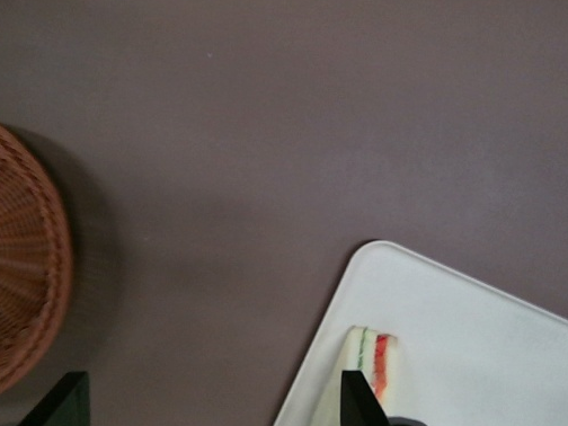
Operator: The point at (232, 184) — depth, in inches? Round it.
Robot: Roughly 17 inches.
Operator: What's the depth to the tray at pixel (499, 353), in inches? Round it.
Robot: Roughly 18 inches.
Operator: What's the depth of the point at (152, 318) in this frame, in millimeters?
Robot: Roughly 450 millimeters.
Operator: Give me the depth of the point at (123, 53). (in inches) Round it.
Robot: Roughly 17 inches.
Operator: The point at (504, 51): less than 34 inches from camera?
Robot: Yes.
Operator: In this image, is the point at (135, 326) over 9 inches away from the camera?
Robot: Yes.
